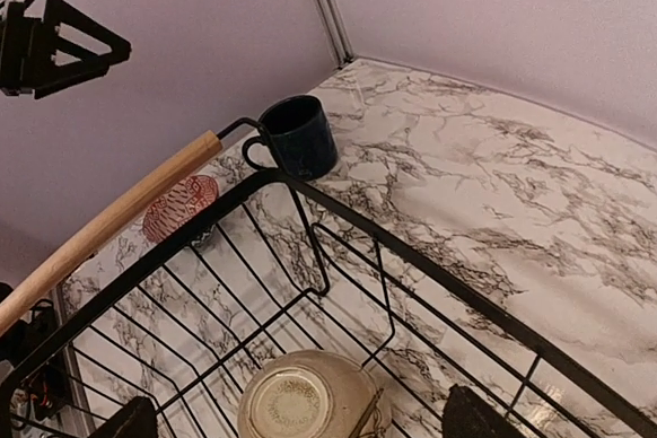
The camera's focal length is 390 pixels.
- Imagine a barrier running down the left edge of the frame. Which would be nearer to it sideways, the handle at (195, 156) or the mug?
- the handle
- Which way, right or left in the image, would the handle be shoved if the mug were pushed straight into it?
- left
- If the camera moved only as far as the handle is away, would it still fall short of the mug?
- yes
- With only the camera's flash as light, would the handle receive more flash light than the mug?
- yes
